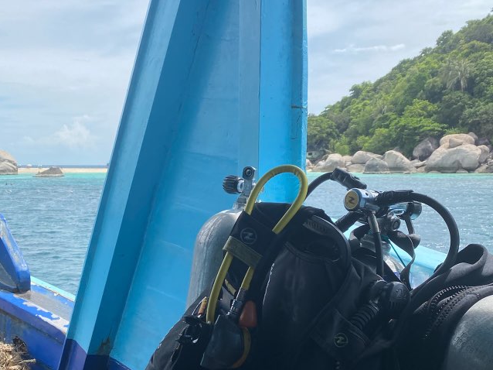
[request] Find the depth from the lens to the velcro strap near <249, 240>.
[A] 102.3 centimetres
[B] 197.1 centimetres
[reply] [A] 102.3 centimetres
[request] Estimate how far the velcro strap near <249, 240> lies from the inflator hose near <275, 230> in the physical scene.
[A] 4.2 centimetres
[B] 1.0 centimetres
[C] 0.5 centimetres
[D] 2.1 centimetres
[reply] [A] 4.2 centimetres
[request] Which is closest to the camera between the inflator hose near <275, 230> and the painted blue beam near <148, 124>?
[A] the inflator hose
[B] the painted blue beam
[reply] [A] the inflator hose
